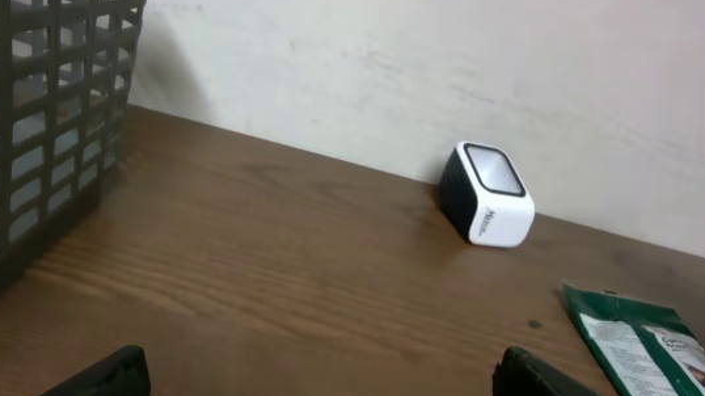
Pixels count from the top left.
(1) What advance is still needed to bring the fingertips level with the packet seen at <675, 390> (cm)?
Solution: 19.1
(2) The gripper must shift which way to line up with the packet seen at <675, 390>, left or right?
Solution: right
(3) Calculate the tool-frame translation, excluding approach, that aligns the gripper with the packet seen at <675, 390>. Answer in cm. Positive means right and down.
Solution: [30.7, 21.8]
